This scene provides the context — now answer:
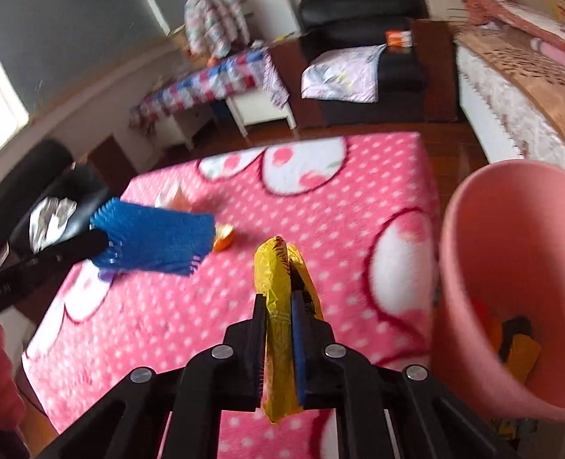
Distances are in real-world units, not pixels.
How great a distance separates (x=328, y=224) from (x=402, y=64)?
1.178 metres

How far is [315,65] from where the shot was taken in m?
1.157

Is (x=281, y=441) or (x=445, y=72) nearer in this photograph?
(x=281, y=441)

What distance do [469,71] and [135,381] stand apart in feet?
4.082

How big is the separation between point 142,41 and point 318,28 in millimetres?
1573

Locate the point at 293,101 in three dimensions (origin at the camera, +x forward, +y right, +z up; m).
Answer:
(1.351, 0.063, 0.709)

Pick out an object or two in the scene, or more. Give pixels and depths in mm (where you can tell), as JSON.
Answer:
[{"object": "pink bin", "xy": [534, 250]}, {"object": "yellow wrapper", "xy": [276, 276], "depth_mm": 122}]

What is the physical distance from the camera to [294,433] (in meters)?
0.131

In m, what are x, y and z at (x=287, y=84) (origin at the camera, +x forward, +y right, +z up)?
(1.276, 0.032, 0.777)

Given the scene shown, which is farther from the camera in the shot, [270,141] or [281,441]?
[270,141]

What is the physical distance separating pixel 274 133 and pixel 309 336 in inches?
65.11

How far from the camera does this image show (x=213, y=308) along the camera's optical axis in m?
0.225

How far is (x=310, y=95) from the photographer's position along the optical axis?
124.2 centimetres

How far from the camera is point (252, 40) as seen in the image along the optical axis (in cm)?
156.8

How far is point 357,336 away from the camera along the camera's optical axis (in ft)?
0.540

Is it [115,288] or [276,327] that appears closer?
[276,327]

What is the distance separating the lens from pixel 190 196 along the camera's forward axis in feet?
1.220

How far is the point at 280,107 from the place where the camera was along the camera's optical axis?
139.1cm
